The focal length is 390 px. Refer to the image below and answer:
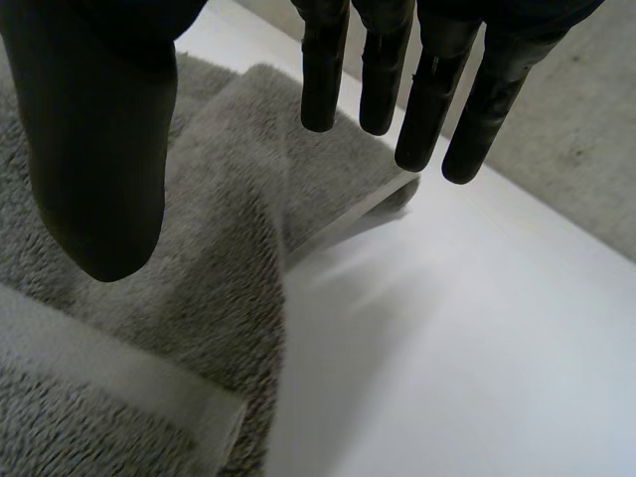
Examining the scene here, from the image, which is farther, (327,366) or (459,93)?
(459,93)

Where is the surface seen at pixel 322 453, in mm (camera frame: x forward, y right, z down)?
(145, 3, 82)

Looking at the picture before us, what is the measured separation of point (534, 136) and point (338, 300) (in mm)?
469

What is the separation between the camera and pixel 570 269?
0.391 meters

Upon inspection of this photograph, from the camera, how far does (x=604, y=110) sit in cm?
48.5

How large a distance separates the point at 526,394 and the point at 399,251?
114 mm

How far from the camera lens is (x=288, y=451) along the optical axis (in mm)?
143

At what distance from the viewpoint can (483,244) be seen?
34.8cm

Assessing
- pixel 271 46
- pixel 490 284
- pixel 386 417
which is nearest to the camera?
pixel 386 417

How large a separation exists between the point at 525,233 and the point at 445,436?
1.018 ft

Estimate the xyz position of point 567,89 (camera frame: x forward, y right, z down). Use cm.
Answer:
(50.3, 32.9, -18.9)

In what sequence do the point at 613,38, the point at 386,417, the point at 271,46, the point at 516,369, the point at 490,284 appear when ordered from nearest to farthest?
1. the point at 386,417
2. the point at 516,369
3. the point at 490,284
4. the point at 613,38
5. the point at 271,46

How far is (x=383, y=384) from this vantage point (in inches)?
7.16

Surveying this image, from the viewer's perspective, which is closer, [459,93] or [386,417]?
[386,417]

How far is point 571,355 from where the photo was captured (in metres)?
0.267

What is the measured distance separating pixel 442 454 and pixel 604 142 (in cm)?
50.1

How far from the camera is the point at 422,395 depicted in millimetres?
186

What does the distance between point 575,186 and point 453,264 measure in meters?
0.347

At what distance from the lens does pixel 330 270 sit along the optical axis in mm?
231

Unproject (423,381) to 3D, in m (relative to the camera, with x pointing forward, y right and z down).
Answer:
(0.193, 0.054, 0.072)

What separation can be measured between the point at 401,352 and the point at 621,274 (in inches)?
15.36

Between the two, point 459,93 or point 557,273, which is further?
point 459,93

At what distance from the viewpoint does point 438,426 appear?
0.175m
